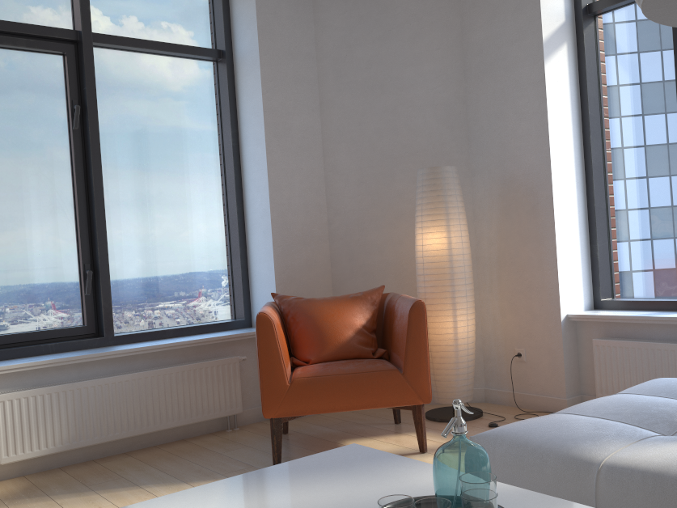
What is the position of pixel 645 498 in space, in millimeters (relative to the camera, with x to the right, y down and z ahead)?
(819, 654, 1882)

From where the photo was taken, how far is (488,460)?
1.56 meters

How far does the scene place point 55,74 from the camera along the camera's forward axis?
4363 millimetres

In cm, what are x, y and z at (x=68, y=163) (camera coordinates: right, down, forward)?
(-162, -54, 438)

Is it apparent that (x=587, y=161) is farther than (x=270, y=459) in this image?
Yes

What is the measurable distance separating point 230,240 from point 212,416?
1.24m

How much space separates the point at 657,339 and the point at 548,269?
0.73m

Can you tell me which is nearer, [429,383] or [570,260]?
[429,383]

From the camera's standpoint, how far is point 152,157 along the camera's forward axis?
4699 millimetres

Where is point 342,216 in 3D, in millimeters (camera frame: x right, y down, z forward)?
(29, -257, 4915)

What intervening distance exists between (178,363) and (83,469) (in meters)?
0.82

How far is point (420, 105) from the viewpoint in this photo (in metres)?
4.83

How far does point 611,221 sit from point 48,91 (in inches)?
139

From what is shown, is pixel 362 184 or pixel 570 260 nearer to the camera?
pixel 570 260

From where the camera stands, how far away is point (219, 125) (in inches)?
197

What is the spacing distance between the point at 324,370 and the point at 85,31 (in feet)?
8.20

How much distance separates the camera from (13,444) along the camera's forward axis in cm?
374

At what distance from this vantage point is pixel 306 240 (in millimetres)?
4823

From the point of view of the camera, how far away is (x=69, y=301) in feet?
14.3

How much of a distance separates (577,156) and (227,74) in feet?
7.78

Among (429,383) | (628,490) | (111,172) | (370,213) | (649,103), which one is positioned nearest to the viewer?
(628,490)

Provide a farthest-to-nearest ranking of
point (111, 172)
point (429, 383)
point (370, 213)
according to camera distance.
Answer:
point (370, 213), point (111, 172), point (429, 383)

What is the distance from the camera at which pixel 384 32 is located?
4.86 metres
